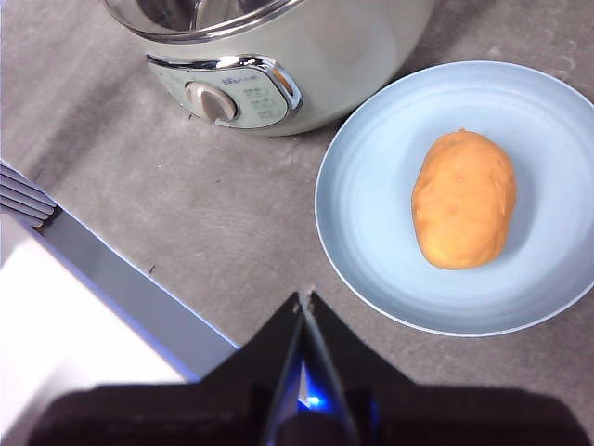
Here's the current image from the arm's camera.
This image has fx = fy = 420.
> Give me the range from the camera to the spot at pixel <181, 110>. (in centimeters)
44.0 cm
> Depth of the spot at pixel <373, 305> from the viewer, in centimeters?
28.2 cm
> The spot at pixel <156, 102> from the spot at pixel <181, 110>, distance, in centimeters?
3.9 cm
